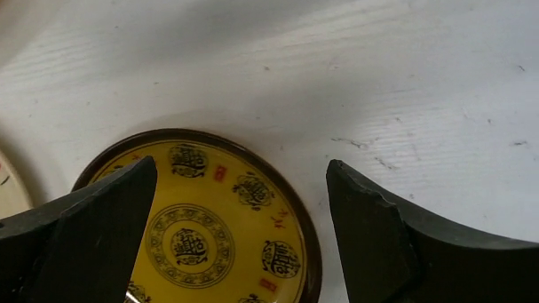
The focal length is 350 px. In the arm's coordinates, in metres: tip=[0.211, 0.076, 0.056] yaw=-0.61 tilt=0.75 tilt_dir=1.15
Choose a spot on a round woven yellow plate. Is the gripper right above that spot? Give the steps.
Round woven yellow plate: at (228, 267)
Spot straight below the gripper: (253, 153)
Gap right in the picture ≈ -0.016 m
Gap up in the picture ≈ -0.072 m
Picture right, in the arm's axes = (cos(yaw), sin(yaw)) = (cos(-0.61), sin(-0.61)) = (0.820, -0.573)
Picture up, in the arm's axes = (-sin(yaw), cos(yaw)) = (0.573, 0.820)
Move = gap right · picture right + gap up · picture up = -0.016 · (0.820, -0.573) + (-0.072) · (0.573, 0.820) = (-0.054, -0.050) m
Goal = tip + move = (0.211, 0.076) + (-0.054, -0.050) = (0.157, 0.026) m
Distance to move = √((-0.054)² + (-0.050)²) = 0.074 m
Lined up (within 0.02 m)? 0.074 ≥ 0.02, so no
